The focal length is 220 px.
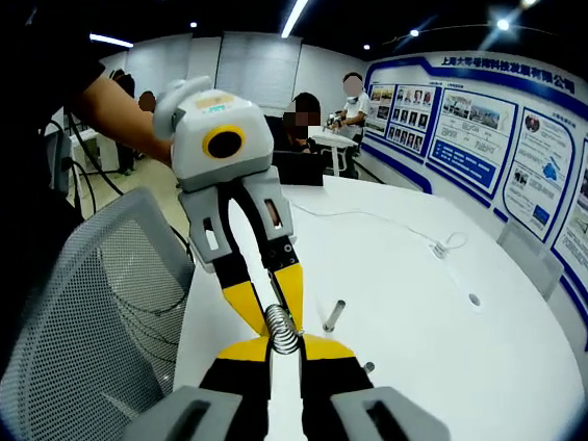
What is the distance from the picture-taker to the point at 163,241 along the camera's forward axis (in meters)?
0.30

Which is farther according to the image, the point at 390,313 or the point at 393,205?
the point at 393,205

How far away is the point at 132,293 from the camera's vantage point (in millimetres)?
227

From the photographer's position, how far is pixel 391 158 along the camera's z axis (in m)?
3.40

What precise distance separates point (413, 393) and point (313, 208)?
50.5 cm

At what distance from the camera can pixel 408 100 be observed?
9.059 ft

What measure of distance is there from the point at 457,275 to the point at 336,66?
16.298 feet

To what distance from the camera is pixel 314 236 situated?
0.49 m

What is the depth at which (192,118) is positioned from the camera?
113 millimetres

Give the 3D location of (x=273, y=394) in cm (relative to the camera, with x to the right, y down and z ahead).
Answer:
(-2.2, 19.6, 18.9)

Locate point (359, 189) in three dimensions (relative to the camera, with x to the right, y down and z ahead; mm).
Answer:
(257, -122, 829)

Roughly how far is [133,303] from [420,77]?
3792 millimetres

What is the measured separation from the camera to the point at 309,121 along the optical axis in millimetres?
1091

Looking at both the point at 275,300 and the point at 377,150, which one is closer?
the point at 275,300

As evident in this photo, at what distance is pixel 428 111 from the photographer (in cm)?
237.1

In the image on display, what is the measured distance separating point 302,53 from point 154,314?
505.1cm

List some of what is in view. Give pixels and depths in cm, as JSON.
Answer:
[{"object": "spring", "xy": [281, 328], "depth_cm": 11.9}, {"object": "pin", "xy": [334, 315], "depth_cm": 26.5}]

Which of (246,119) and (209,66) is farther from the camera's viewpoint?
(209,66)
